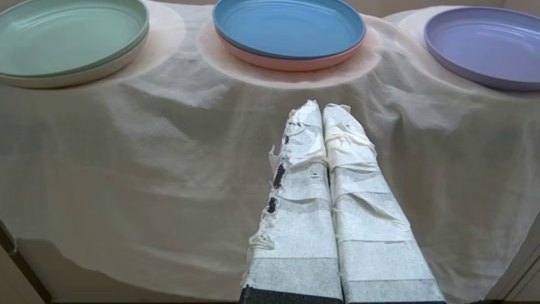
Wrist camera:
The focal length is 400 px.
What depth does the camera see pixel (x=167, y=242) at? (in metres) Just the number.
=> 0.460
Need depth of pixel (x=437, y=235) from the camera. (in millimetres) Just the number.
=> 519
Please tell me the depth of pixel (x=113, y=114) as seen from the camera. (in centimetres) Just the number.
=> 42.8
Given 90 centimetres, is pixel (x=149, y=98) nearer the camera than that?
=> Yep.
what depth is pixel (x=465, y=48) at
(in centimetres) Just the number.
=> 51.6
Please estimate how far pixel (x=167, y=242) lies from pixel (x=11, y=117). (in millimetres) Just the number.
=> 214
